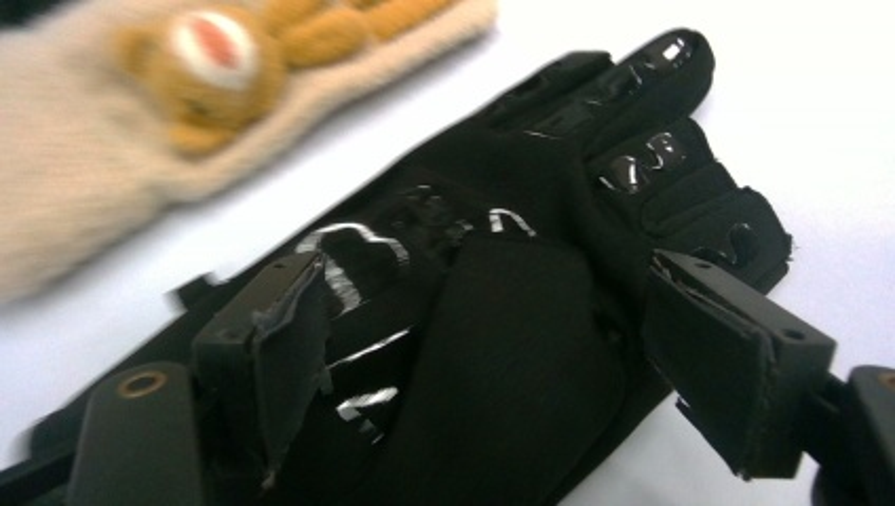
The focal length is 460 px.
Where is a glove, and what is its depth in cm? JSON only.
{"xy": [528, 317], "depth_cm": 9.7}
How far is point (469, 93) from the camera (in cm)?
16.4
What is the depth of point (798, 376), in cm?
6.2
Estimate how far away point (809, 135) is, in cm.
15.7
